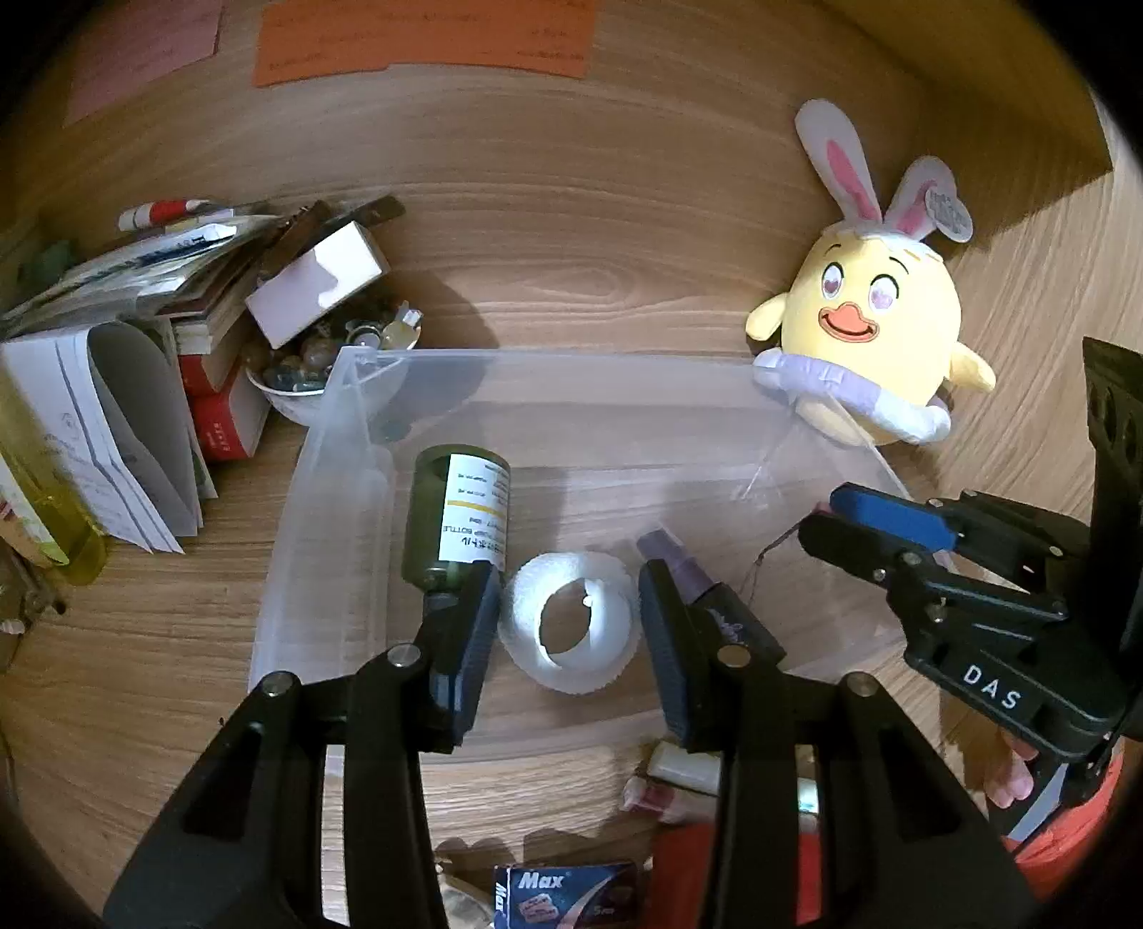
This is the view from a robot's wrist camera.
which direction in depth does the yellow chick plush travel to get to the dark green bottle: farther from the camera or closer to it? closer
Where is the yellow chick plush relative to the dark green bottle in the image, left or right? right
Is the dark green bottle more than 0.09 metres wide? no
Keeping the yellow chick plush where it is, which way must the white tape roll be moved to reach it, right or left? right
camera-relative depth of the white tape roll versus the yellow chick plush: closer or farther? closer
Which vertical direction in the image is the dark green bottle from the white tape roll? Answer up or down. up
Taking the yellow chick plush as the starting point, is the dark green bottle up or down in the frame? down
